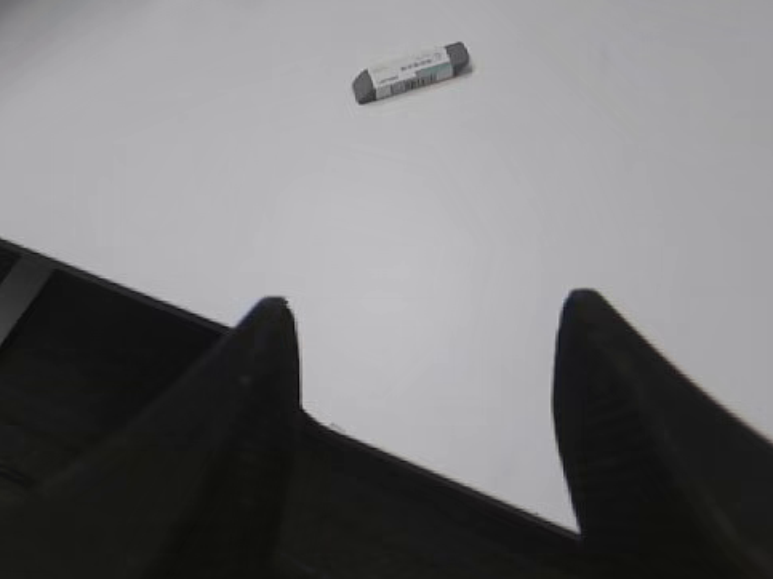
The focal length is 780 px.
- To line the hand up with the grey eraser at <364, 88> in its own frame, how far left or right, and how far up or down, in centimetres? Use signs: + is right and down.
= (-2.9, 5.0)
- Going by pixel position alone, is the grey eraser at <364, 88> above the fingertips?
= yes
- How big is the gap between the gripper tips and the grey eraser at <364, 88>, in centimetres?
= 30.8
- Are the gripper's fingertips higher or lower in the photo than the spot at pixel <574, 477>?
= higher
